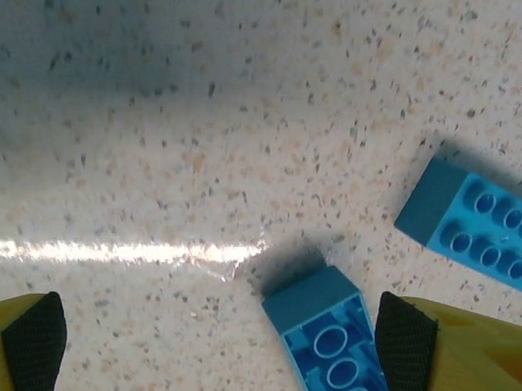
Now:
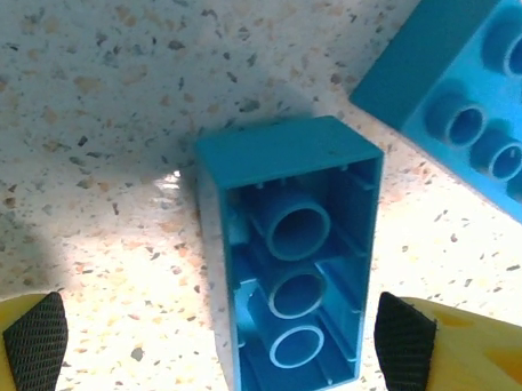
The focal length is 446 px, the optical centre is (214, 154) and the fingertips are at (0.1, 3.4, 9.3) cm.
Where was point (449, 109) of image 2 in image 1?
[450, 234]
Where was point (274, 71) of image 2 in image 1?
[351, 218]
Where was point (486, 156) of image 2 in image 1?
[477, 255]
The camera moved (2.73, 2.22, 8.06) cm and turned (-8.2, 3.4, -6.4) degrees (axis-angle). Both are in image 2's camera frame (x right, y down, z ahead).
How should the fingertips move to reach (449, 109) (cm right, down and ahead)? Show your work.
In image 1: (450, 234)
Lens distortion: small
Corrected for the turn = (450, 234) rotated by (8.2, -3.4, 6.4) degrees = (407, 191)
Parallax in y = 191 - 109 = 82 px
Pixels from centre = 191 - 154 = 37 px
Depth = (focal length × move down - pixels from centre × move ahead) / parallax = (446 × 2.22 - 37 × 8.06) / 82 = (990.12 - 298.22) / 82 = 691.9 / 82 = 8.4 cm
Right of the camera = (x - centre x) × depth / focal length = (449 - 214) × 8.4 / 446 = 4.4 cm
Down from the camera = (y - centre y) × depth / focal length = (109 - 154) × 8.4 / 446 = -0.8 cm
Offset = (right, down, depth) - fingertips = (4.4, -0.8, 8.4) - (0.1, 3.4, 9.3) = (4.3, -4.2, -0.9) cm
Between the fingers? no
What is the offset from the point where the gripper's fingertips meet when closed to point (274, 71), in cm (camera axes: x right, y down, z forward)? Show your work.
In image 1: (351, 218)
Lens distortion: small
Corrected for the turn = (351, 218) rotated by (8.2, -3.4, 6.4) degrees = (317, 166)
Parallax in y = 166 - 71 = 95 px
Pixels from centre = 166 - 154 = 12 px
Depth = (focal length × move down - pixels from centre × move ahead) / parallax = (446 × 2.22 - 12 × 8.06) / 95 = (990.12 - 96.72) / 95 = 893.4 / 95 = 9.4 cm
Right of the camera = (x - centre x) × depth / focal length = (274 - 214) × 9.4 / 446 = 1.3 cm
Down from the camera = (y - centre y) × depth / focal length = (71 - 154) × 9.4 / 446 = -1.7 cm
Offset = (right, down, depth) - fingertips = (1.3, -1.7, 9.4) - (0.1, 3.4, 9.3) = (1.2, -5.1, 0.1) cm
Between the fingers? no
